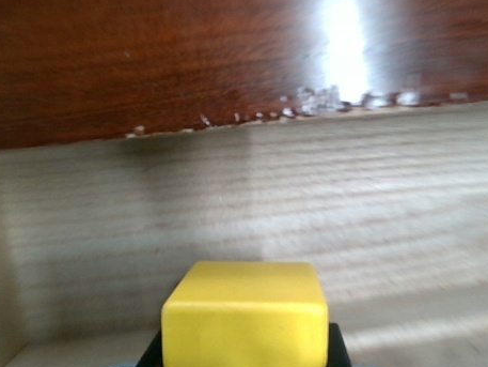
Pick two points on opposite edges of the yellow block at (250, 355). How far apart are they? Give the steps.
Real size ≈ 5.1 cm
Opposite edges: (162, 355), (327, 355)
Apparent size = 327 − 162 = 165 px
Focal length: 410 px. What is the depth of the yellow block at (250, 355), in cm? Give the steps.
Distance from the camera = focal length × real size / apparent size = 410 × 5.1 / 165 = 12.7 cm
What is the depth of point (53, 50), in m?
0.13
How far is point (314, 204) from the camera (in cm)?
22.8
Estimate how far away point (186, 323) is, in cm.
12.7
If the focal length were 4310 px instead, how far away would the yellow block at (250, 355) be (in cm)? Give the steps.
Distance from the camera = focal length × real size / apparent size = 4310 × 5.1 / 165 = 133.2 cm
